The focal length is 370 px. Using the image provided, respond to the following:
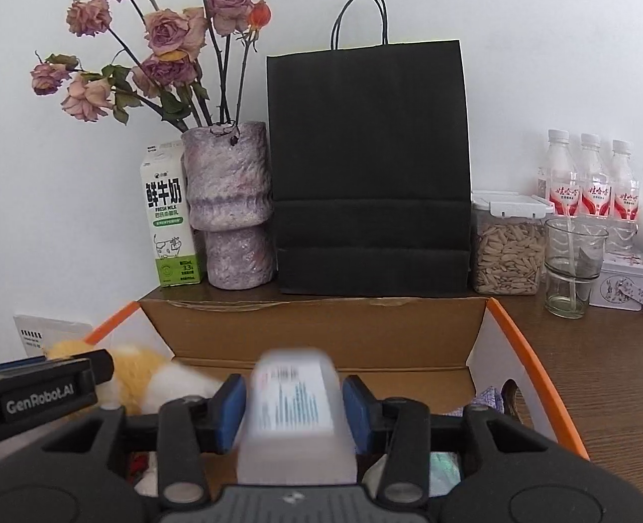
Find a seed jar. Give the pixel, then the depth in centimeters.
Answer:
(508,243), 44.3 centimeters

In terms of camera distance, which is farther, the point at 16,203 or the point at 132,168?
the point at 16,203

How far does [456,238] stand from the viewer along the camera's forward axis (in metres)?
0.450

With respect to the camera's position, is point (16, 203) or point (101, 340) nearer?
point (101, 340)

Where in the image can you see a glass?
(573, 268)

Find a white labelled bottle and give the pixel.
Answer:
[295,414]

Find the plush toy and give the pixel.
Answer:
(144, 374)

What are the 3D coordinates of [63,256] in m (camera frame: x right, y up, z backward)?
(-0.640, 0.027, -0.773)

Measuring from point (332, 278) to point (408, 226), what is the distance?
4.91 inches

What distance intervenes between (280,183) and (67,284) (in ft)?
2.258

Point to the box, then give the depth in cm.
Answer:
[320, 334], 32.3 cm

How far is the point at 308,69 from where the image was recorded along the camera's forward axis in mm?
445

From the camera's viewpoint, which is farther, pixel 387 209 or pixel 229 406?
pixel 387 209

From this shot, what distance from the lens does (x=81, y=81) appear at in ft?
1.246

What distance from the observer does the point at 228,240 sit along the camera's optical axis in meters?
0.532

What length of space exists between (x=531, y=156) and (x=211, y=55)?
0.499 metres

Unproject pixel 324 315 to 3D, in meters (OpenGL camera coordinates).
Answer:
(0.003, -0.045, -0.317)

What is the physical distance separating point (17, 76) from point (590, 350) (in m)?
1.268

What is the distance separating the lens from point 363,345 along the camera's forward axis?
0.322m

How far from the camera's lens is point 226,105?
0.458 meters

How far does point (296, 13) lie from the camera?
504mm

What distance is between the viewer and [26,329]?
0.910m
